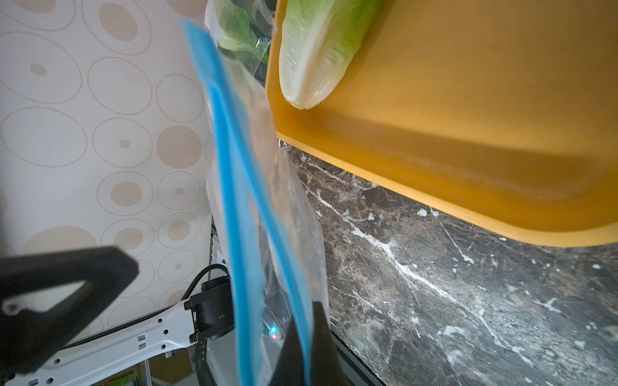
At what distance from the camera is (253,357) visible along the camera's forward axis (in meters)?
0.07

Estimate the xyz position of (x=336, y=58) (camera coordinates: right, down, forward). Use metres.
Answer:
(0.033, -0.142, 0.248)

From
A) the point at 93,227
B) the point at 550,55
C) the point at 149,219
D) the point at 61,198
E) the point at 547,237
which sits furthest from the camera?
the point at 149,219

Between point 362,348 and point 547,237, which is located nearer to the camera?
point 547,237

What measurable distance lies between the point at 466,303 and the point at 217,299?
1.160ft

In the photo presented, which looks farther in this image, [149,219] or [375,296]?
[149,219]

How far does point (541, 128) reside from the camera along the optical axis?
16.8 cm

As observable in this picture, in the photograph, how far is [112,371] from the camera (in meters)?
0.30

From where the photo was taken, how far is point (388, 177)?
19.5 centimetres

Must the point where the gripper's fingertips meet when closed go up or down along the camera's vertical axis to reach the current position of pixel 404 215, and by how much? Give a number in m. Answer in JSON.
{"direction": "up", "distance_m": 0.024}

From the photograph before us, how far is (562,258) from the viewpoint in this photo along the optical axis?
6.55 inches

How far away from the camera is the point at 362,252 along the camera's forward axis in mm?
295

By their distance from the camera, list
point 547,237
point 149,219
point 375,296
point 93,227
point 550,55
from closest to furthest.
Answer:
point 547,237 → point 550,55 → point 375,296 → point 93,227 → point 149,219

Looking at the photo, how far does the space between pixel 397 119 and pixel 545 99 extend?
114 mm

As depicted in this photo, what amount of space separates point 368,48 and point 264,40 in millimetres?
146

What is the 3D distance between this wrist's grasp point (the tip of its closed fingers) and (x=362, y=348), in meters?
0.27

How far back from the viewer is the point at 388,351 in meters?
0.28

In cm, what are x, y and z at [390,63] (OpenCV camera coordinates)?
(9.5, -13.7, 24.7)

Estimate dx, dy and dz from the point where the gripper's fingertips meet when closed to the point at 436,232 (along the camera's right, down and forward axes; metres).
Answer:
(0.135, -0.010, 0.133)

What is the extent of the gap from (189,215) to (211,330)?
368 mm

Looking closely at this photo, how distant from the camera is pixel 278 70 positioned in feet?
1.00

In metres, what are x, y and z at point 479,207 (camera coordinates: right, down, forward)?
(0.122, 0.011, 0.154)

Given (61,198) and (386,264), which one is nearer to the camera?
(386,264)

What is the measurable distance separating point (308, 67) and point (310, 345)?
0.811 feet

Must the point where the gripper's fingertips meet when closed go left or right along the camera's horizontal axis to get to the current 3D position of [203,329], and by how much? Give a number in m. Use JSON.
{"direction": "left", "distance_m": 0.170}

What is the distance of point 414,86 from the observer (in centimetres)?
23.1

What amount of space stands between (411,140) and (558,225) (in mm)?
134
